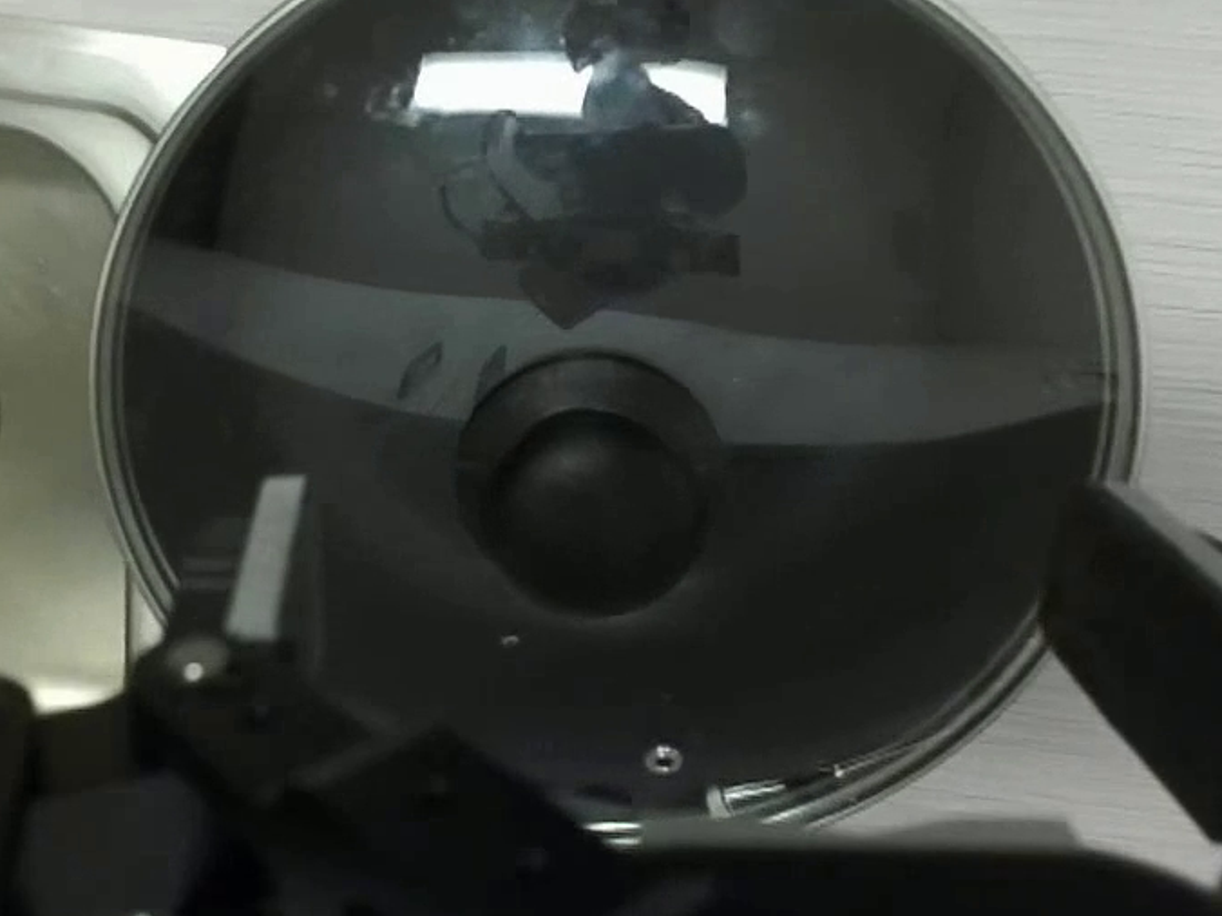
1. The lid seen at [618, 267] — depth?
I'd say 29.9cm.
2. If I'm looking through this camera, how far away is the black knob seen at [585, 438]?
27.8cm.
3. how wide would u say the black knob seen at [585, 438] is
Probably around 5.5cm.
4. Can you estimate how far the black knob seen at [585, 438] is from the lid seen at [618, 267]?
4.4cm
